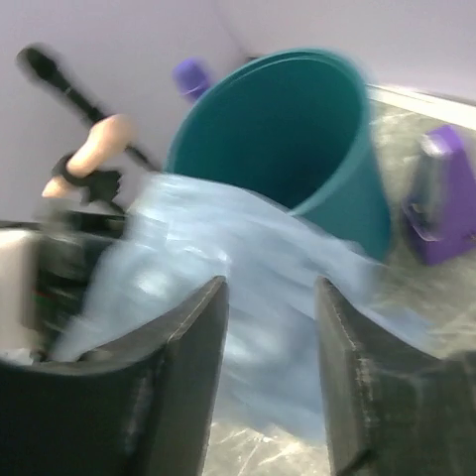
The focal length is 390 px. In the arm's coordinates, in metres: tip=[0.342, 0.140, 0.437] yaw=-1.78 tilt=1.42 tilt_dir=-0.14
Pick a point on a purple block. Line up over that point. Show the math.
Purple block: pixel (451, 193)
Spot straight below the gripper: (418, 408)
Gap right in the image ≈ 0.087 m
Gap up in the image ≈ 0.211 m
Image right, in the arm's axes = (cos(yaw), sin(yaw)) = (cos(-1.78), sin(-1.78)) = (-0.208, -0.978)
Image up, in the arm's axes = (-sin(yaw), cos(yaw)) = (0.978, -0.208)
Move = gap right × image right + gap up × image up = 0.087 × (-0.208, -0.978) + 0.211 × (0.978, -0.208) = (0.188, -0.129) m
Goal = tip + move = (0.342, 0.140) + (0.188, -0.129) = (0.530, 0.011) m
Length of the move = √(0.188² + (-0.129)²) = 0.228 m
Lined up before the move (within 0.02 m)? 0.228 ≥ 0.02, so no
